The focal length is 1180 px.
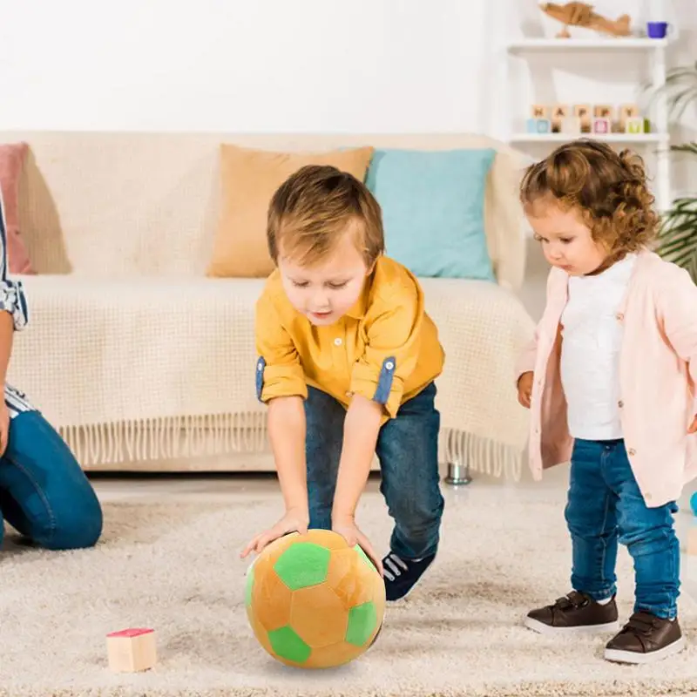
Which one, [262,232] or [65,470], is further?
[262,232]

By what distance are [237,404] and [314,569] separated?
4.03 ft

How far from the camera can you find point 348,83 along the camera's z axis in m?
3.59

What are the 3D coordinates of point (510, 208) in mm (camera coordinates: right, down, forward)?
(436, -378, 3189)

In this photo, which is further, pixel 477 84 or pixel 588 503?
pixel 477 84

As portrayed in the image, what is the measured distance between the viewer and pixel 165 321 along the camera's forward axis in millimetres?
2635

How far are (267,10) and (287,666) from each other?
98.0 inches

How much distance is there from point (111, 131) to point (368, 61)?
0.81 metres

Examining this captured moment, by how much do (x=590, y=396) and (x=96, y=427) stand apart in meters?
1.36

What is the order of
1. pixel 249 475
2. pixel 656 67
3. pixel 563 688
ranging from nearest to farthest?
pixel 563 688, pixel 249 475, pixel 656 67

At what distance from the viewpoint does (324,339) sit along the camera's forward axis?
1.65 meters

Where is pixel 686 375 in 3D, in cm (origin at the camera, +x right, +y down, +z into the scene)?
(45, 4, 158)

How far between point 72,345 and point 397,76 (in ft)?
4.90

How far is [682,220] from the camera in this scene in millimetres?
3639

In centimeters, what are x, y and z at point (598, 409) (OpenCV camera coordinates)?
(34, 8, 162)

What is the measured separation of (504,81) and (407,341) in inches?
85.9

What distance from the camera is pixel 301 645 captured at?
1.44m

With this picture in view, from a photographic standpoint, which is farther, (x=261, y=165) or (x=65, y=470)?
(x=261, y=165)

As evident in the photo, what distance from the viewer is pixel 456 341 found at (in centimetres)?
262

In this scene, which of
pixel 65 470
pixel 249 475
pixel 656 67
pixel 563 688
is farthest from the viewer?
pixel 656 67

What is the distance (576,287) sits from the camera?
1654 millimetres

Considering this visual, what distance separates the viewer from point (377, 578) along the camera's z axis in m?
1.48

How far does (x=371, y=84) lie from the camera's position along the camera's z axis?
3.59m
